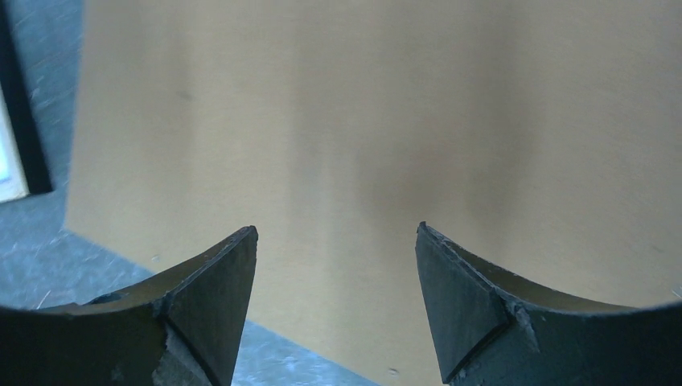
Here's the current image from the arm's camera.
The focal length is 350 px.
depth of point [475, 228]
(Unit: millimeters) Looks like 188 mm.
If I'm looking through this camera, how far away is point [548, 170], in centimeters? Somewhere near 17.3 cm.
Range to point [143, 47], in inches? That's 9.6 in.
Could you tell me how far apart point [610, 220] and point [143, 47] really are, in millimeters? They're about 304 mm apart.
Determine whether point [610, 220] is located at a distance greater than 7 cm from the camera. yes
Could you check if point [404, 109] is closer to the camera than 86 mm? no
